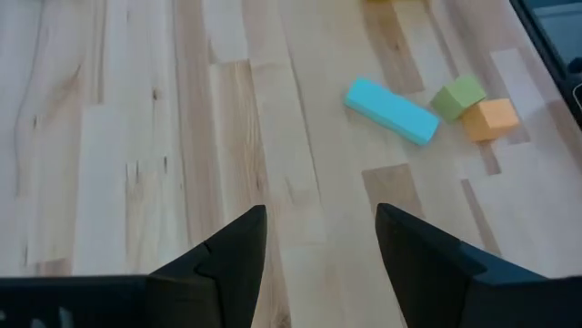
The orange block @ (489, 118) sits 9.4 inches from the gripper's fingertips.
